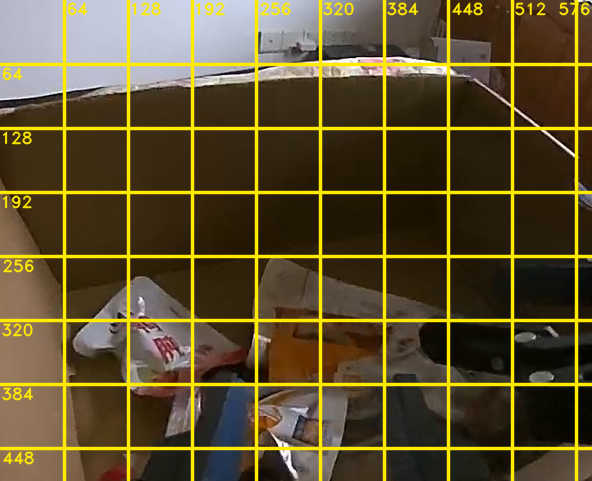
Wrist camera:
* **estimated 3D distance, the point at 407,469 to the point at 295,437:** 147 mm.
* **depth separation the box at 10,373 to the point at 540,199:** 103 mm.
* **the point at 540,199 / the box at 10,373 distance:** 285 mm.
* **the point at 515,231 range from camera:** 318 mm.
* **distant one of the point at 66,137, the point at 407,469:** The point at 66,137.
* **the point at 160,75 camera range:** 1873 mm.
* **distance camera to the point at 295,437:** 225 mm.
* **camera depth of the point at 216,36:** 1855 mm.
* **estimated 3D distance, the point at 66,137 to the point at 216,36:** 1737 mm.
